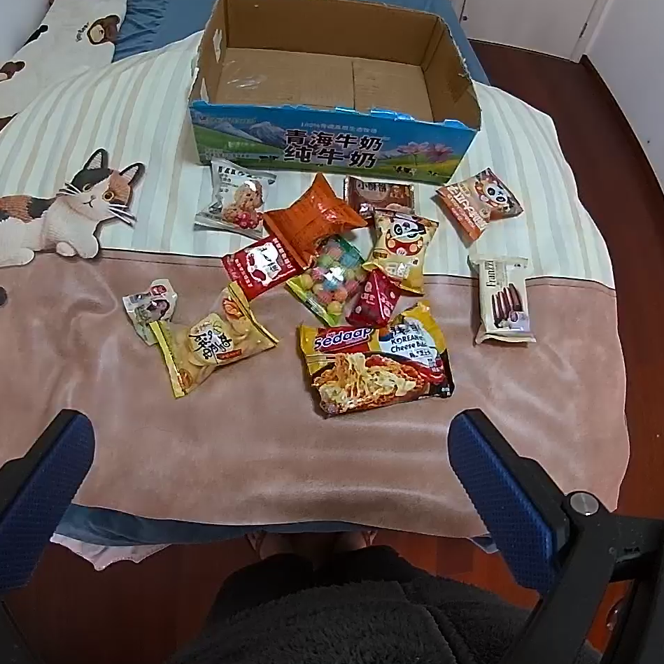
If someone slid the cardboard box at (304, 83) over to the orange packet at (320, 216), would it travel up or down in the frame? Down.
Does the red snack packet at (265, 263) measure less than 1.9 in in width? No.
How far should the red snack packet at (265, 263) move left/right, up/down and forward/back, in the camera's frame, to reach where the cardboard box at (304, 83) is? 2.4 in to the right, 11.8 in up, 3.7 in forward.
